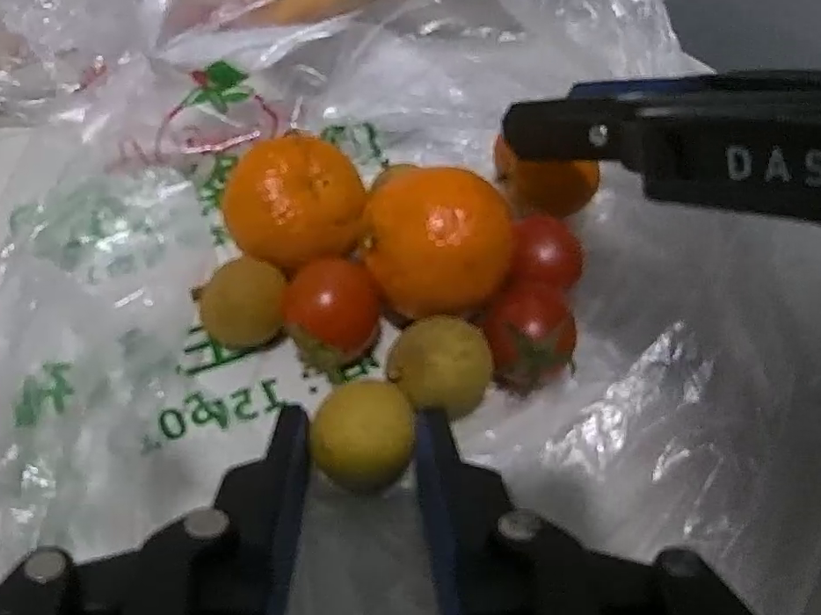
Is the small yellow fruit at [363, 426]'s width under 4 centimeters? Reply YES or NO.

YES

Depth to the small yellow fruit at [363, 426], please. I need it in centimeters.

11.0 centimeters

